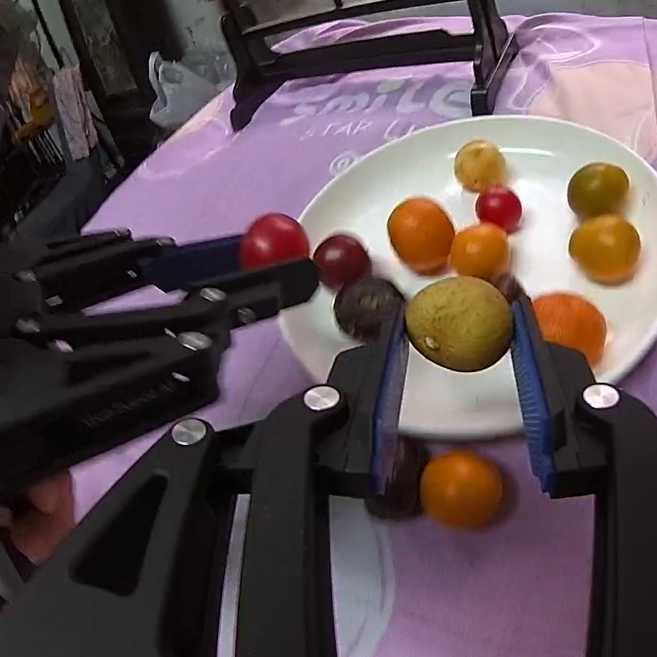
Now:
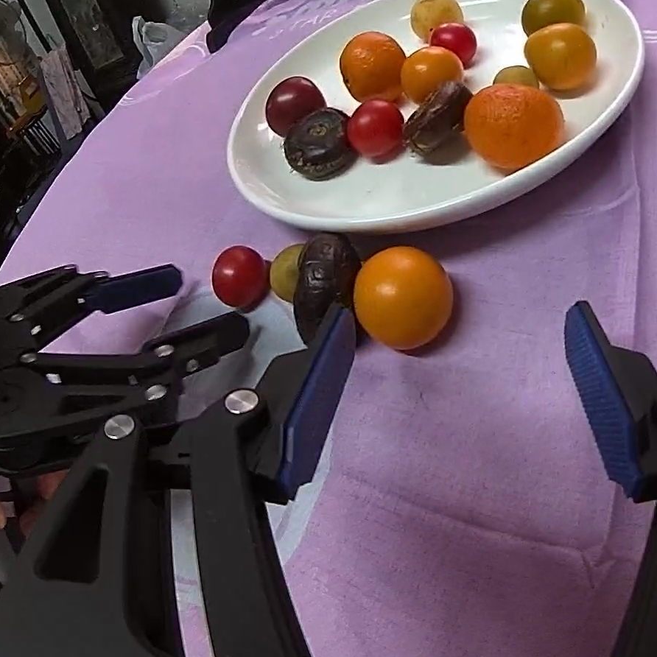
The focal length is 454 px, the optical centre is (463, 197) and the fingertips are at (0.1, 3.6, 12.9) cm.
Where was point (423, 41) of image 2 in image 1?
[467, 198]
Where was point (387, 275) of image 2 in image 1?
[448, 478]
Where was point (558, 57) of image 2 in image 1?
[604, 251]
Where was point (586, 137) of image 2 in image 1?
[629, 365]
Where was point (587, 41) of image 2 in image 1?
[632, 234]
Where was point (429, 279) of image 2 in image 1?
[483, 481]
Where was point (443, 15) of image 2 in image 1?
[488, 169]
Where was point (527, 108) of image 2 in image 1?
[577, 327]
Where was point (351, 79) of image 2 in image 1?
[399, 243]
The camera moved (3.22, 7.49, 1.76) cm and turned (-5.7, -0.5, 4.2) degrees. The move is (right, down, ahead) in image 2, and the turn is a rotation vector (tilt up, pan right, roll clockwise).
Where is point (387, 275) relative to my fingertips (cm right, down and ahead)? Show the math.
Match in image 1: (448, 478)
Lens distortion: too large to triangulate
Estimated depth ~ 15.7 cm
Right of the camera = (x - centre x) * depth / focal length = (387 - 463) * 15.7 / 454 = -2.6 cm
Down from the camera = (y - centre y) * depth / focal length = (275 - 197) * 15.7 / 454 = 2.7 cm
Offset = (right, down, depth) - fingertips = (-2.6, 2.7, 15.7) - (0.1, 3.6, 12.9) = (-2.7, -0.9, 2.8) cm
Would the fingertips close on that exact spot? no
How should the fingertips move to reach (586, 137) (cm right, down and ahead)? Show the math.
Match in image 1: (629, 365)
Lens distortion: too large to triangulate
Estimated depth ~ 17.4 cm
Right of the camera ~ 4.9 cm
Down from the camera ~ -2.4 cm
Offset = (right, down, depth) - fingertips = (4.9, -2.4, 17.4) - (0.1, 3.6, 12.9) = (4.8, -6.0, 4.5) cm
Would the fingertips close on that exact spot? no
